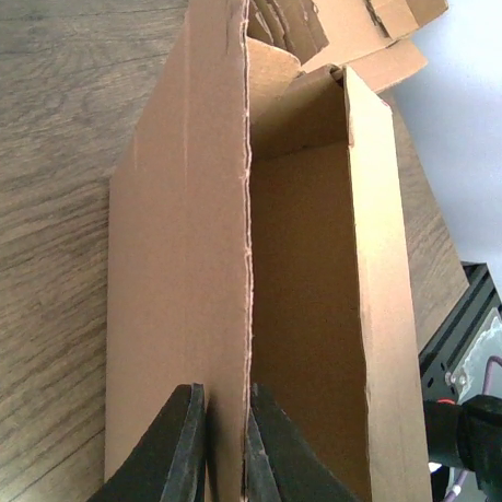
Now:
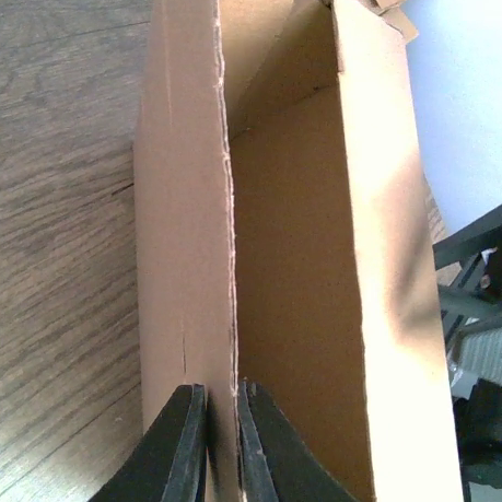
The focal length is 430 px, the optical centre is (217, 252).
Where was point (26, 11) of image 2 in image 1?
[76, 42]
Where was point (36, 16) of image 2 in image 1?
[85, 47]
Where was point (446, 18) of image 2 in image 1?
[453, 48]
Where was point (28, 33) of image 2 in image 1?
[78, 61]
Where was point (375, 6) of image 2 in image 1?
[386, 37]
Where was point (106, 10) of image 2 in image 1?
[144, 41]
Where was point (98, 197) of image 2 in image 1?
hidden
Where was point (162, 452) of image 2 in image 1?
on the gripper
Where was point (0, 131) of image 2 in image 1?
[52, 147]
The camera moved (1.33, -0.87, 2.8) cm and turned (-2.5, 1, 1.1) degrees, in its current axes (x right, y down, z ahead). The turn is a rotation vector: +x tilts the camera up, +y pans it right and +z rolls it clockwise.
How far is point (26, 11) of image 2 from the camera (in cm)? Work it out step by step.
Match in image 1: (76, 42)
Lens distortion: small
Corrected for the turn = (76, 42) rotated by (2.5, -1, -1.1) degrees = (60, 20)
Disparity in x = 60 − 26 = 34 px
Pixels from centre = 60 − 217 = -157 px
Depth = (focal length × move right − pixels from centre × move ahead) / disparity = (430 × 1.33 − (-157) × 2.8) / 34 = (571.9 − (-439.6)) / 34 = 1011.5 / 34 = 29.8 cm
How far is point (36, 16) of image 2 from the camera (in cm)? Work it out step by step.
Match in image 1: (85, 47)
Lens distortion: small
Corrected for the turn = (85, 47) rotated by (2.5, -1, -1.1) degrees = (69, 25)
Disparity in x = 69 − 36 = 33 px
Pixels from centre = 69 − 217 = -148 px
Depth = (focal length × move right − pixels from centre × move ahead) / disparity = (430 × 1.33 − (-148) × 2.8) / 33 = (571.9 − (-414.4)) / 33 = 986.3 / 33 = 29.9 cm
